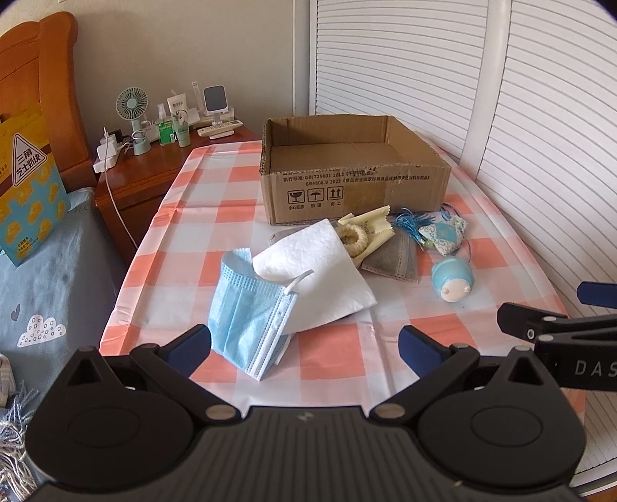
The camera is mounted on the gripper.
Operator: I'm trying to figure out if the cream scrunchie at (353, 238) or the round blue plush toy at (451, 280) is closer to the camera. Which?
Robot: the round blue plush toy
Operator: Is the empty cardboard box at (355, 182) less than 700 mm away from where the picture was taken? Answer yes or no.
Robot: yes
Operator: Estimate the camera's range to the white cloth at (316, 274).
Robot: approximately 285 mm
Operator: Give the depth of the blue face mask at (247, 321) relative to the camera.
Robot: approximately 219 mm
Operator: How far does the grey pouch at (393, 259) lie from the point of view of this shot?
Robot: approximately 312 mm
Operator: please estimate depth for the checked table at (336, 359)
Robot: approximately 241 mm
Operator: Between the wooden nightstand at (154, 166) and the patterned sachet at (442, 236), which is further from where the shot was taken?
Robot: the wooden nightstand
